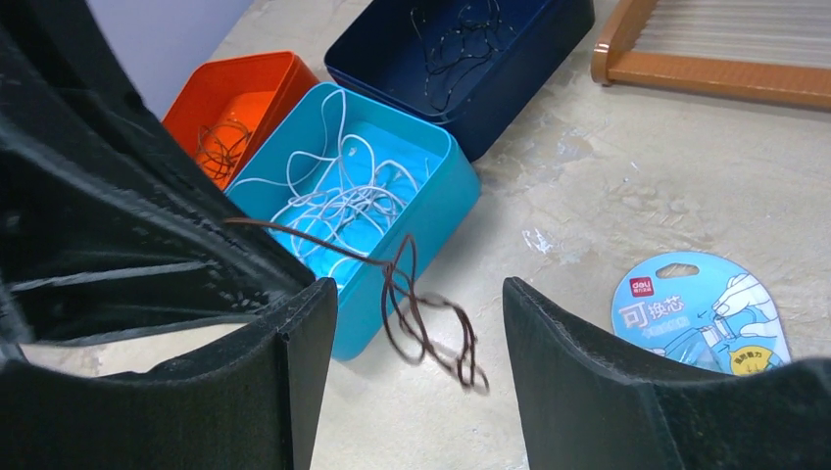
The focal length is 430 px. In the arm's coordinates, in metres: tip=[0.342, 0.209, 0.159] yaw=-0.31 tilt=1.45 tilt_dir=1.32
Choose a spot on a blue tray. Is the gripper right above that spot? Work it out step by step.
Blue tray: pixel (376, 53)
Going straight down, the gripper lands at: (521, 375)
Offset right in the picture ~ -0.103 m
Offset up in the picture ~ 0.330 m
Picture right, in the arm's axes = (cos(yaw), sin(yaw)) = (cos(-0.31), sin(-0.31)) = (0.952, -0.305)
Picture up, in the arm's axes = (-sin(yaw), cos(yaw)) = (0.305, 0.952)
Move = offset right * picture right + offset up * picture up = -0.103 * (0.952, -0.305) + 0.330 * (0.305, 0.952) = (0.003, 0.346) m
Goal = tip + move = (0.342, 0.209) + (0.003, 0.346) = (0.345, 0.555) m
Length of the move = sqrt(0.003**2 + 0.346**2) = 0.346 m
Lined up (within 0.02 m)? 0.346 >= 0.02, so no
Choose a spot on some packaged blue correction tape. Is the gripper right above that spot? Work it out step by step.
Packaged blue correction tape: pixel (694, 308)
Going straight down, the gripper lands at: (521, 375)
Offset right in the picture ~ 0.103 m
Offset up in the picture ~ 0.026 m
Picture right, in the arm's axes = (cos(yaw), sin(yaw)) = (cos(-0.31), sin(-0.31)) = (0.952, -0.305)
Picture up, in the arm's axes = (-sin(yaw), cos(yaw)) = (0.305, 0.952)
Move = offset right * picture right + offset up * picture up = 0.103 * (0.952, -0.305) + 0.026 * (0.305, 0.952) = (0.106, -0.007) m
Goal = tip + move = (0.342, 0.209) + (0.106, -0.007) = (0.448, 0.202) m
Length of the move = sqrt(0.106**2 + (-0.007)**2) = 0.106 m
Lined up (within 0.02 m)? 0.106 >= 0.02, so no
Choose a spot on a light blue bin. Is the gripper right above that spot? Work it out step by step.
Light blue bin: pixel (437, 212)
Going straight down, the gripper lands at: (521, 375)
Offset right in the picture ~ -0.039 m
Offset up in the picture ~ 0.111 m
Picture right, in the arm's axes = (cos(yaw), sin(yaw)) = (cos(-0.31), sin(-0.31)) = (0.952, -0.305)
Picture up, in the arm's axes = (-sin(yaw), cos(yaw)) = (0.305, 0.952)
Move = offset right * picture right + offset up * picture up = -0.039 * (0.952, -0.305) + 0.111 * (0.305, 0.952) = (-0.003, 0.118) m
Goal = tip + move = (0.342, 0.209) + (-0.003, 0.118) = (0.339, 0.327) m
Length of the move = sqrt((-0.003)**2 + 0.118**2) = 0.118 m
Lined up (within 0.02 m)? 0.118 >= 0.02, so no
